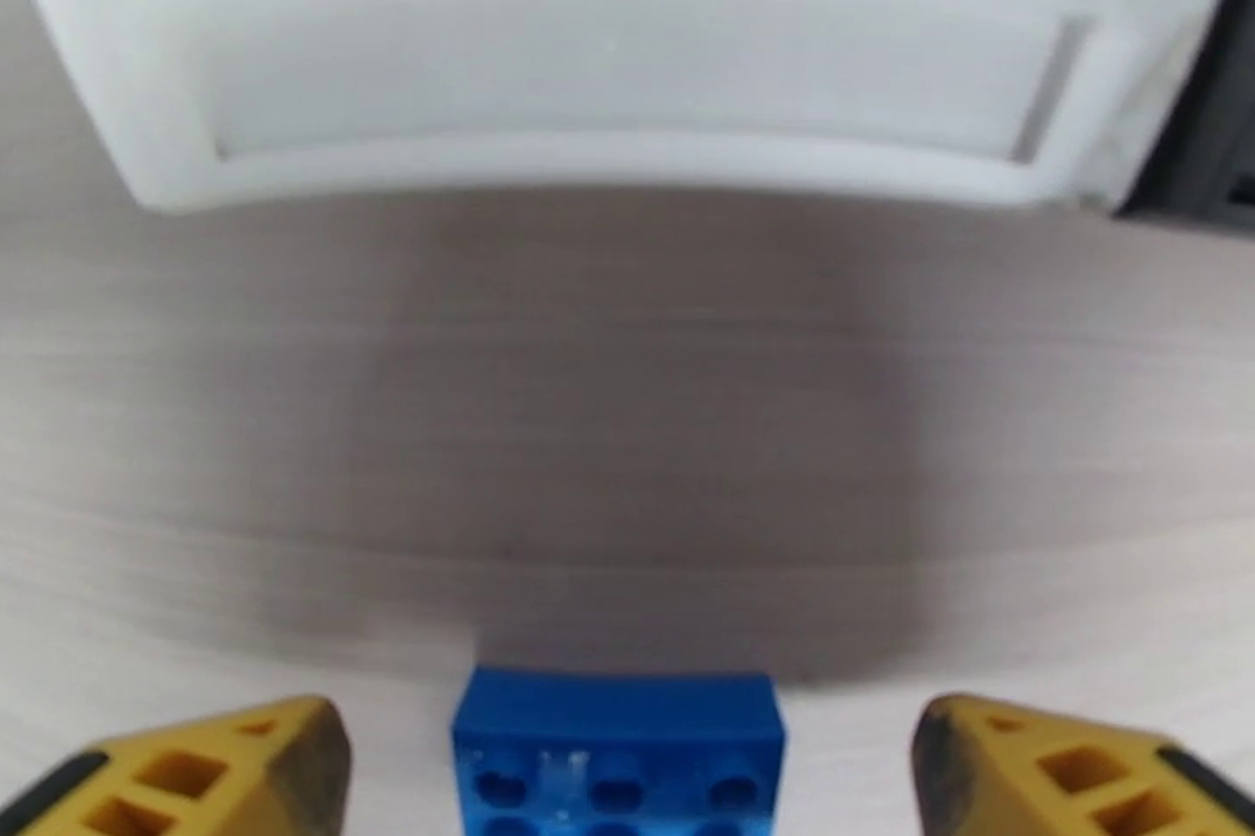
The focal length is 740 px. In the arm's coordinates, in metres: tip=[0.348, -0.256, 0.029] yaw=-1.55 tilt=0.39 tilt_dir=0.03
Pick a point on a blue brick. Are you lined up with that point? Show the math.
Blue brick: pixel (614, 784)
Going straight down, the gripper lands at: (633, 742)
Offset right in the picture ≈ -0.003 m
Offset up in the picture ≈ -0.008 m
Picture right, in the arm's axes = (cos(yaw), sin(yaw)) = (cos(-1.55), sin(-1.55)) = (0.021, -1.000)
Picture up, in the arm's axes = (-sin(yaw), cos(yaw)) = (1.000, 0.021)
Move = offset right × picture right + offset up × picture up = -0.003 × (0.021, -1.000) + (-0.008) × (1.000, 0.021) = (-0.008, 0.003) m
Goal = tip + move = (0.348, -0.256) + (-0.008, 0.003) = (0.340, -0.253) m
Length of the move = √((-0.008)² + 0.003²) = 0.009 m
Lined up (within 0.02 m)? 0.009 < 0.02, so yes
